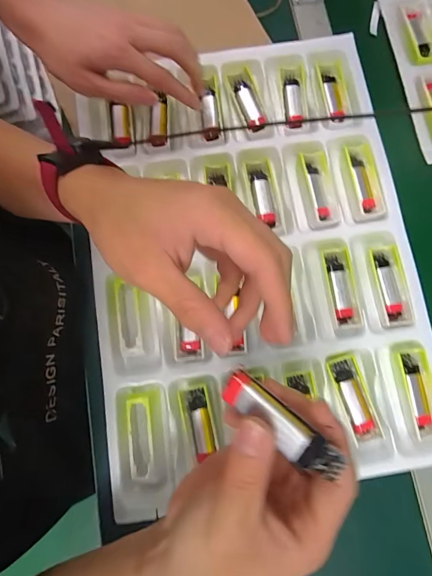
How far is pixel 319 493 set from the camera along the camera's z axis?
0.176m

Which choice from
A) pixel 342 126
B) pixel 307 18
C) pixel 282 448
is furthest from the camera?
pixel 307 18

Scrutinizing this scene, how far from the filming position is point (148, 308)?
0.364m

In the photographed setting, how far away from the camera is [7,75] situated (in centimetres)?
55.4

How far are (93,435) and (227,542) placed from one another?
21.9 cm

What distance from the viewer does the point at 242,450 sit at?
0.542ft

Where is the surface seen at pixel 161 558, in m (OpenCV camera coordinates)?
(-0.030, 0.156, 0.212)

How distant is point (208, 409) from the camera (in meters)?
0.334

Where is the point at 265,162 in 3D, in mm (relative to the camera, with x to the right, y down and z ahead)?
(55, -134, 372)

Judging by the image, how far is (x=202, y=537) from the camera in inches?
7.00

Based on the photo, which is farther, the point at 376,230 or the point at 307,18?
the point at 307,18

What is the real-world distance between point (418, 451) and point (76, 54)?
46.3 cm

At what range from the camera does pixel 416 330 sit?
1.080 ft

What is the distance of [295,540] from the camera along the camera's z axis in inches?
6.90

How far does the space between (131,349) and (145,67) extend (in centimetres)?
25.6

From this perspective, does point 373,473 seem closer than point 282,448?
No

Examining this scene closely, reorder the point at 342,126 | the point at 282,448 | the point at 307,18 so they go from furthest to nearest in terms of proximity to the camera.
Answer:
the point at 307,18 → the point at 342,126 → the point at 282,448

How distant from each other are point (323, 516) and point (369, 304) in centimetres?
22.7

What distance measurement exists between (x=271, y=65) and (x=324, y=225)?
0.662ft

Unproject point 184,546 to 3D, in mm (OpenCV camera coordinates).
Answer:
(-15, 134, 188)

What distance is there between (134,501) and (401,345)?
0.291m

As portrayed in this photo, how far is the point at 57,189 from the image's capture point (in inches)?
8.75
